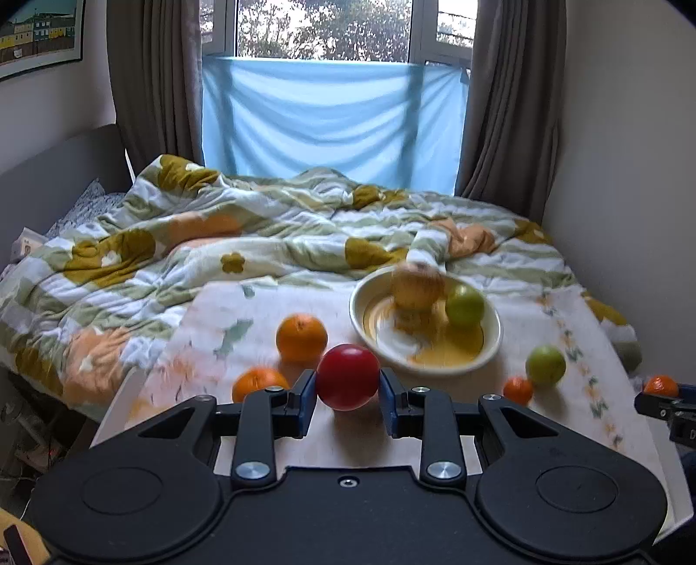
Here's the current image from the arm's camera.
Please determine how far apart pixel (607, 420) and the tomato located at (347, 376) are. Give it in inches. 15.4
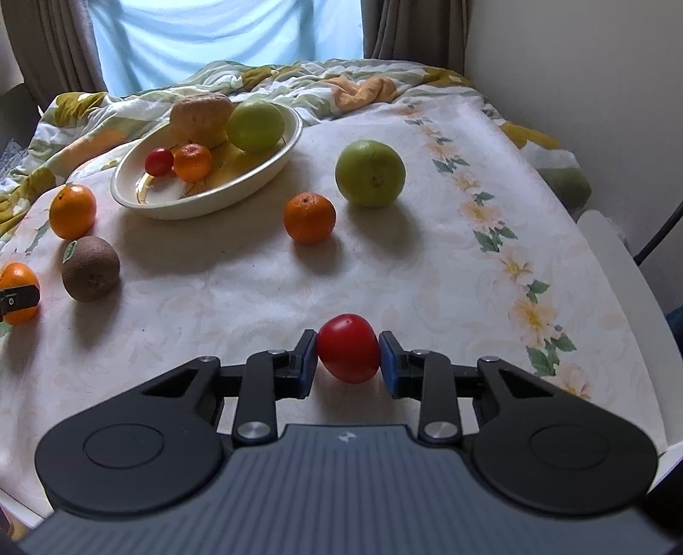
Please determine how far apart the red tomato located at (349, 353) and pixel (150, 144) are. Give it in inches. 13.1
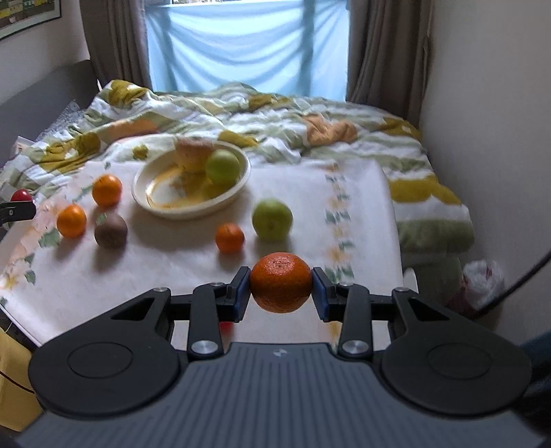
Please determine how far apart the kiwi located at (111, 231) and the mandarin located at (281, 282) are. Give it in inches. 11.3
